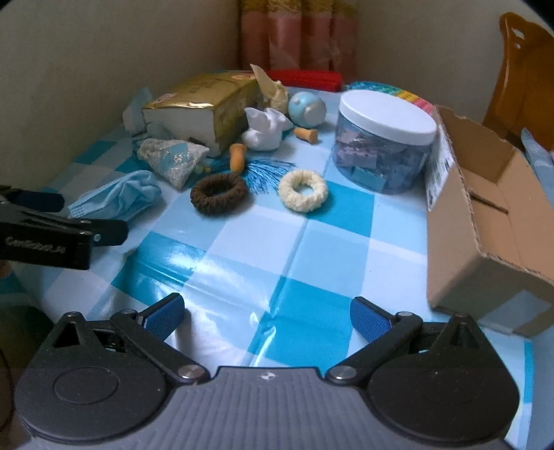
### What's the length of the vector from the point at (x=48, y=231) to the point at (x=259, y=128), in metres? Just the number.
0.21

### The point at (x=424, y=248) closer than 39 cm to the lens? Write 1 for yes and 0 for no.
1

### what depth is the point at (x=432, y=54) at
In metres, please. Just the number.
0.71

